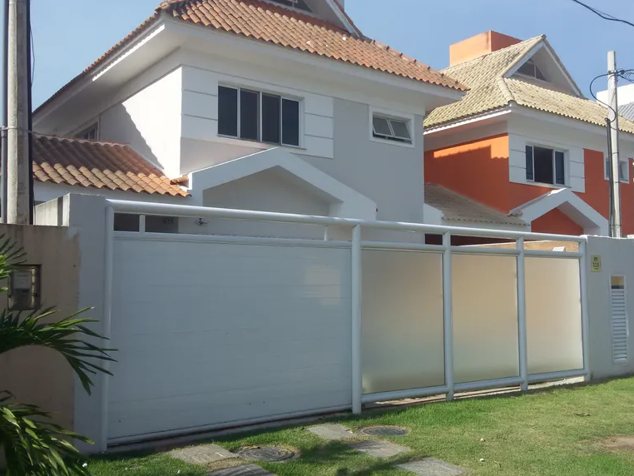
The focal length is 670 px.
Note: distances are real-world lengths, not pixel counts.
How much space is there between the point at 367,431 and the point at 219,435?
1.56 metres

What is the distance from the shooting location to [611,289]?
35.9ft

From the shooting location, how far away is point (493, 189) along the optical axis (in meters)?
17.3

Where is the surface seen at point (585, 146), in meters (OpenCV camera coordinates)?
(7.63, -2.61, 18.91)

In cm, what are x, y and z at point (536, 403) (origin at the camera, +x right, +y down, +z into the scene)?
(285, 214, 871)

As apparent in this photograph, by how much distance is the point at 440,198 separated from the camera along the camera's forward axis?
673 inches

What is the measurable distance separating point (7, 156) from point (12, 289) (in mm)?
1376

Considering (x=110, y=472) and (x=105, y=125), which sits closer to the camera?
(x=110, y=472)

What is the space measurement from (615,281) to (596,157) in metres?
9.38

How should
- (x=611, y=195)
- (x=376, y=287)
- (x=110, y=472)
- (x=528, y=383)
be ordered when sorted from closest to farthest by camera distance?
(x=110, y=472) → (x=376, y=287) → (x=528, y=383) → (x=611, y=195)

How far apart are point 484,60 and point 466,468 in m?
17.7

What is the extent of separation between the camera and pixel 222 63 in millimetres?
12221

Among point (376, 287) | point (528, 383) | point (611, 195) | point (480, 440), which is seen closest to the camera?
point (480, 440)

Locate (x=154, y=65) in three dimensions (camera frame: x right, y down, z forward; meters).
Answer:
(-3.08, -3.27, 12.68)

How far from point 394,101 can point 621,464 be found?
10038 millimetres

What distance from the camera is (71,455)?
4.15 m

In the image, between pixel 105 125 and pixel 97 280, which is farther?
pixel 105 125

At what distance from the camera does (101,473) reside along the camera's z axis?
5.47 metres

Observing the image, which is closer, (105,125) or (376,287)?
(376,287)

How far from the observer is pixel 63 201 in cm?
622

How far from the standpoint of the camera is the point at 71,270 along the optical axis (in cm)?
609

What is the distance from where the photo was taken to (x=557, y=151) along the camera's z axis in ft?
60.6

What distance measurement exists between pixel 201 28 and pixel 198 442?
7.28 meters
